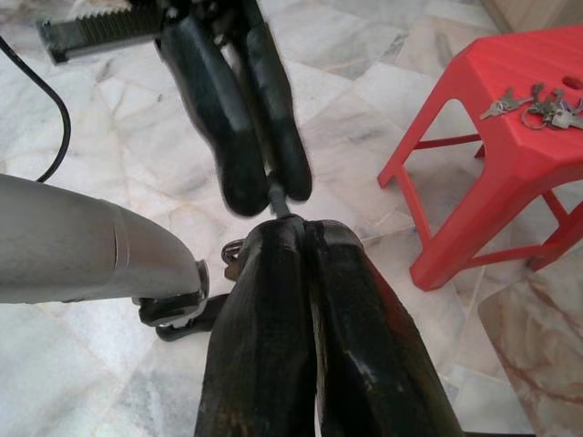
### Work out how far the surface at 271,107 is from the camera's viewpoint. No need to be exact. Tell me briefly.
Roughly 116 millimetres.

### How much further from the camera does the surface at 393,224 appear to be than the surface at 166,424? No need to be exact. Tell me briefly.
That's about 223 millimetres.

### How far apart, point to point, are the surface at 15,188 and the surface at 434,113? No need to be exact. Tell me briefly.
Roughly 685 millimetres in a straight line.

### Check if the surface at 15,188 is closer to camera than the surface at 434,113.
yes

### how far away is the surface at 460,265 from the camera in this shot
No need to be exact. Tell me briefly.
Estimated at 759 millimetres.

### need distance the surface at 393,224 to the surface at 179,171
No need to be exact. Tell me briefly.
Looks like 594 millimetres.

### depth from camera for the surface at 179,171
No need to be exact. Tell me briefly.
About 1021 millimetres.

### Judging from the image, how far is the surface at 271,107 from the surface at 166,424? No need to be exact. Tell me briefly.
About 779 millimetres, straight-line.

